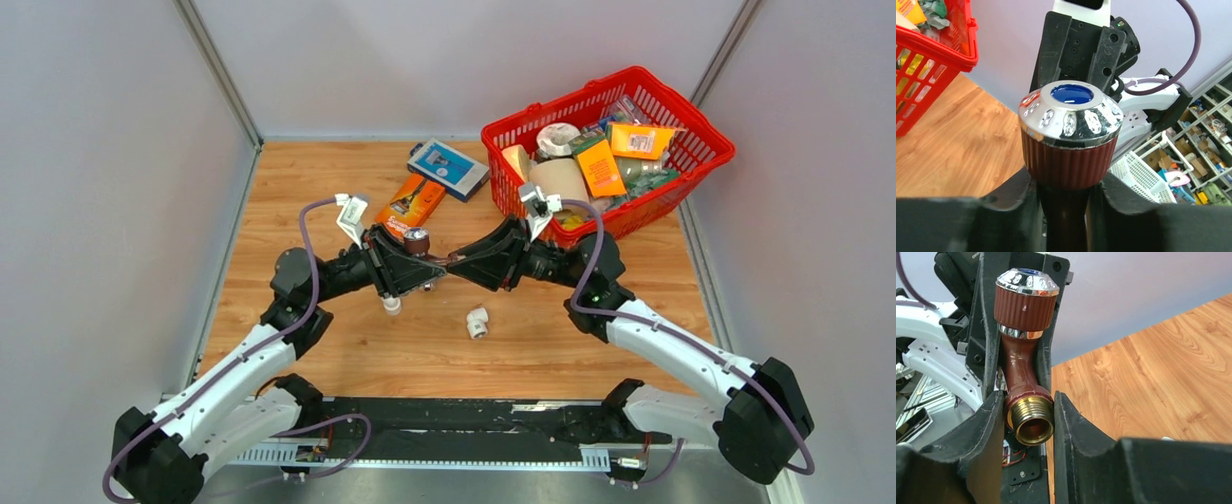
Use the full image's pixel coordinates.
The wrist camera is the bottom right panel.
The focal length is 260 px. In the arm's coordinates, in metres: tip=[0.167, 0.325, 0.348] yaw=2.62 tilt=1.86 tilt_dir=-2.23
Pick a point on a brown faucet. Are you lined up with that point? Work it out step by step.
Brown faucet: at (1020, 353)
Where the gripper would land, going straight down: (1018, 397)
Gap right in the image ~ 0.008 m
Gap up in the image ~ 0.023 m
Image right, in the arm's axes = (cos(yaw), sin(yaw)) = (cos(2.62), sin(2.62)) = (-0.867, 0.498)
Image up, in the arm's axes = (-sin(yaw), cos(yaw)) = (-0.498, -0.867)
Move = gap right * image right + gap up * image up = 0.008 * (-0.867, 0.498) + 0.023 * (-0.498, -0.867) = (-0.018, -0.016) m
New position = tip + move = (0.167, 0.325) + (-0.018, -0.016) = (0.149, 0.309) m
Distance to move = sqrt((-0.018)**2 + (-0.016)**2) = 0.024 m
Lined up (within 0.02 m)? 0.024 >= 0.02, so no
